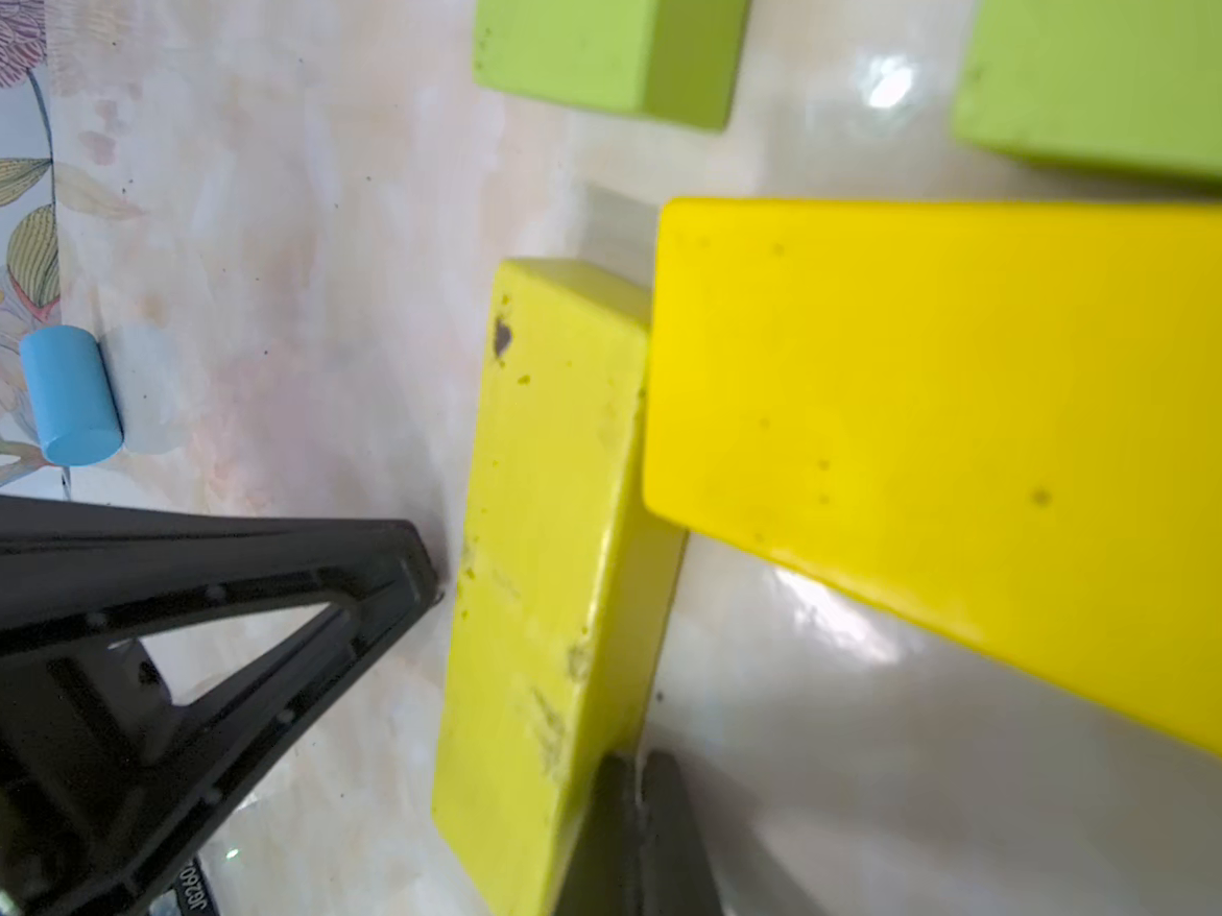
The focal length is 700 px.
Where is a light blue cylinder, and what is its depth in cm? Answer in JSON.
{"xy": [77, 418], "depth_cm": 31.5}
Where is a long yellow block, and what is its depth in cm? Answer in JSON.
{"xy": [571, 562], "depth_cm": 8.0}
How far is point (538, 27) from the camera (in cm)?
7.6
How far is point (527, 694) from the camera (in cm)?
8.7
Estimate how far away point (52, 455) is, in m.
0.315
